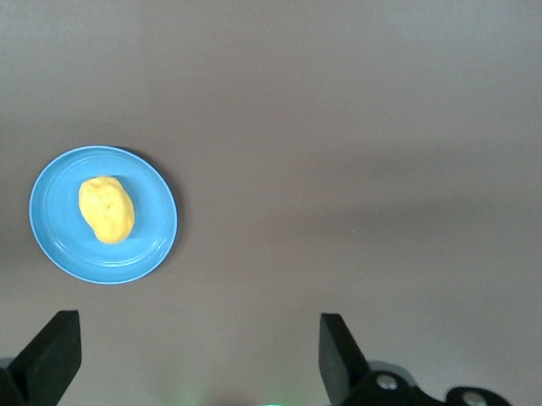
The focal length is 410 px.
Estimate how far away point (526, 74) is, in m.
0.53
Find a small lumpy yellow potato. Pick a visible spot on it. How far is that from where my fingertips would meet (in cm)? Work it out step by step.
Where the fingertips would meet: pixel (204, 322), depth ≈ 16.4 cm
Small lumpy yellow potato: pixel (105, 204), depth ≈ 51.0 cm
Ahead = object depth − fingertip depth = 51.0 − 16.4 = 34.6 cm
Right of the fingertips ≈ -14.6 cm
Down from the fingertips ≈ -2.2 cm
Straight-line distance = √(ahead² + right² + down²) = √(34.6² + (-14.6)² + (-2.2)²) = 37.6 cm
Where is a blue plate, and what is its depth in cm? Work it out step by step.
Location: (65, 238)
Edge pixels: (29, 215), (176, 215)
Size in the image = 176 − 29 = 147 px
Real size ≈ 19.8 cm
Distance = focal length × real size ÷ size in the image = 410 × 19.8 ÷ 147 = 55.2 cm
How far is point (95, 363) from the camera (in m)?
0.63
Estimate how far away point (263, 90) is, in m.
0.53
